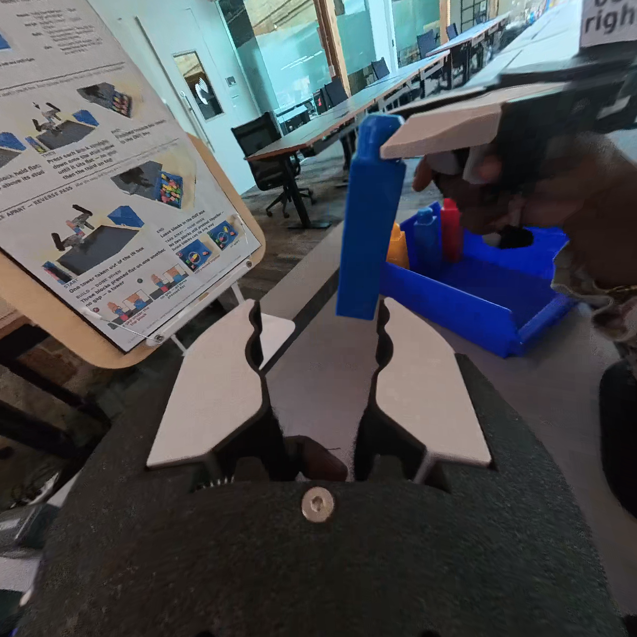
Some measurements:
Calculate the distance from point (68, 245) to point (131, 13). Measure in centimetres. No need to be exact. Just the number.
531
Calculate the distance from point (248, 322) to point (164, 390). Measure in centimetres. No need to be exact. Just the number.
4
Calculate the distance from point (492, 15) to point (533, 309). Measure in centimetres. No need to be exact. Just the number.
697
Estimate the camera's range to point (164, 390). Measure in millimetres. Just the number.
78
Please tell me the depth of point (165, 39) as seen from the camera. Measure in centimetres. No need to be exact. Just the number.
374
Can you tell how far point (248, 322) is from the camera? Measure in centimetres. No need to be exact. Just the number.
11
